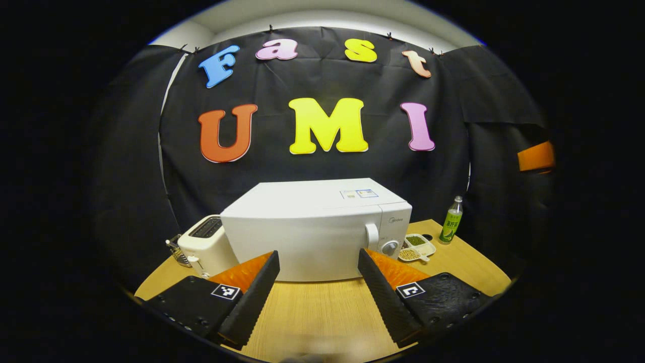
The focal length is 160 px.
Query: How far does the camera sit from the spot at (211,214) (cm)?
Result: 61.8
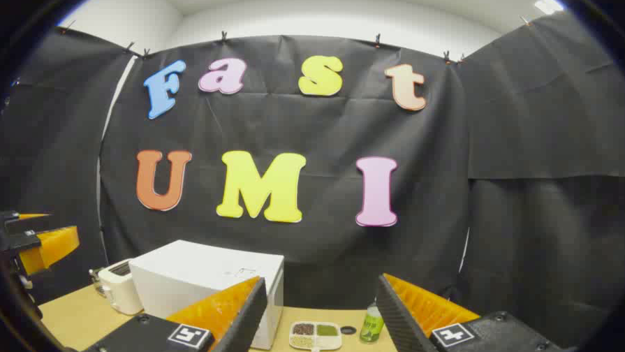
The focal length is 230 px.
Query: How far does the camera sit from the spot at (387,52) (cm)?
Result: 96.1
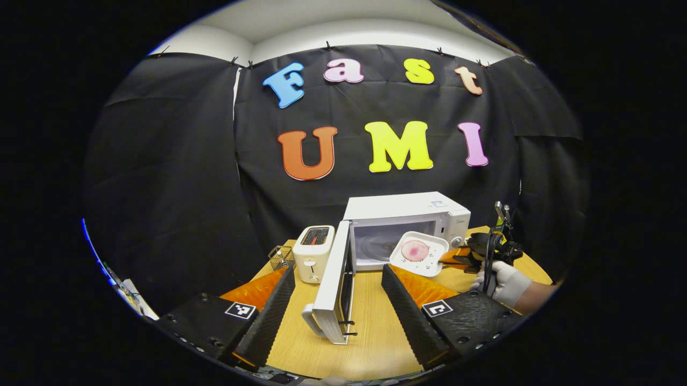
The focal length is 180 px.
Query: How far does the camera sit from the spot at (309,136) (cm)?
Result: 78.9
